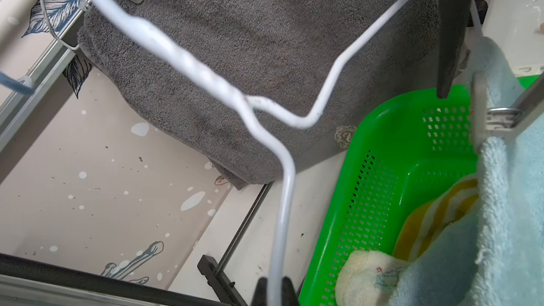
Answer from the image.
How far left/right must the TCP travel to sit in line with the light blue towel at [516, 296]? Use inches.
4.3 right
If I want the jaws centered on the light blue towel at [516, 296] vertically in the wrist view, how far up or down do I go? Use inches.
0.8 down
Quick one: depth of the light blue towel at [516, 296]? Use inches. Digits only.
4.5
